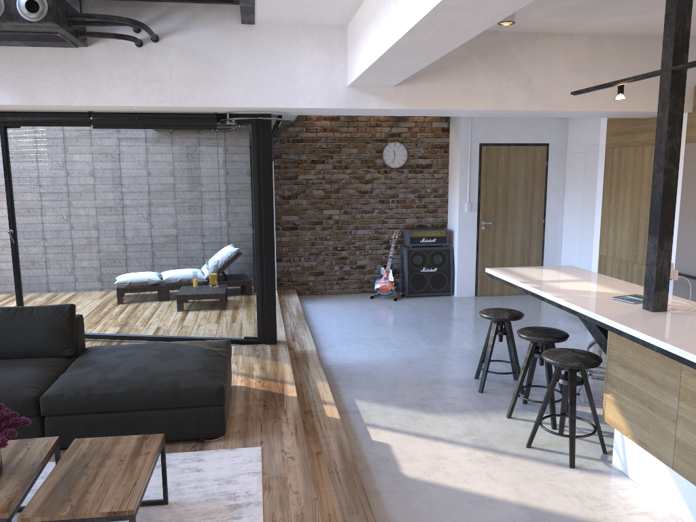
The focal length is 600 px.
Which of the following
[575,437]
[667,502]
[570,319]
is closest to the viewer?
[667,502]

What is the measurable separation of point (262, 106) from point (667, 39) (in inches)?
109

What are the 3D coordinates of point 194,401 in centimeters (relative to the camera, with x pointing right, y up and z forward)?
(-88, -75, 345)

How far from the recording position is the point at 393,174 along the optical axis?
8.55 meters

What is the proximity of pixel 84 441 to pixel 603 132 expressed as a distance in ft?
19.6

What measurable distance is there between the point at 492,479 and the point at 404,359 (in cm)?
226

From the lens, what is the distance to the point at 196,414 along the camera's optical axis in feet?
11.4

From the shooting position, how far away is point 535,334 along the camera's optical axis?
4203mm

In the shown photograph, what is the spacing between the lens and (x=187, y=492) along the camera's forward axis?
2.96m

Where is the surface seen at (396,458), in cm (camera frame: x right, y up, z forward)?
(30, -117, 374)

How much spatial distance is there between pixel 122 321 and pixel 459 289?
4627mm

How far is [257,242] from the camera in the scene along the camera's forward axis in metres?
5.39

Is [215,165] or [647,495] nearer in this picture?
[647,495]

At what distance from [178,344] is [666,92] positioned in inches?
136

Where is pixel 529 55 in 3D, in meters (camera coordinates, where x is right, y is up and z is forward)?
(1.49, 1.76, 4.93)

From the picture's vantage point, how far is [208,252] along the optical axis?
18.0ft

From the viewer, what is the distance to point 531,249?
8.54 m

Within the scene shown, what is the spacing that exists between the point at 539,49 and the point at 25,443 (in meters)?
4.55

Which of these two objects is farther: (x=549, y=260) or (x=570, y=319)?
(x=549, y=260)

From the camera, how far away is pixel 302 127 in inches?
325

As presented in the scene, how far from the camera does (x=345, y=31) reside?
15.3 feet

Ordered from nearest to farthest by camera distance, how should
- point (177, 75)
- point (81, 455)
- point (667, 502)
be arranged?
1. point (81, 455)
2. point (667, 502)
3. point (177, 75)

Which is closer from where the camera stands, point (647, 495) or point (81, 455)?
point (81, 455)
